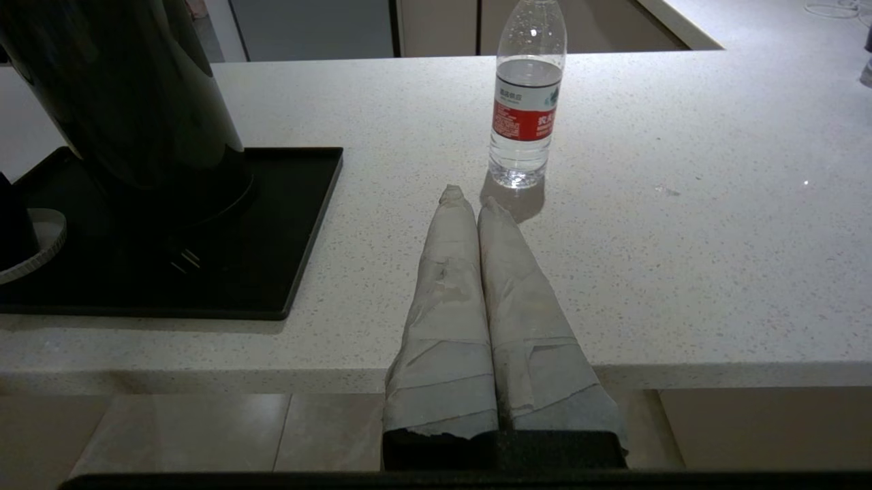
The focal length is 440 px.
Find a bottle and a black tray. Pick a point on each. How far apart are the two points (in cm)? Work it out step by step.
Bottle: pixel (531, 53), depth ≈ 37.9 cm
Black tray: pixel (101, 280), depth ≈ 38.0 cm
Difference across the image ≈ 42.9 cm
Depth difference = 38.0 - 37.9 = 0.1 cm
Straight-line distance = √(difference across the image² + depth difference²) = √(42.9² + 0.1²) = 42.9 cm
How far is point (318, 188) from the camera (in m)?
0.466
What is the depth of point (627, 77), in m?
0.653
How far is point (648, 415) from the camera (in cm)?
104.6
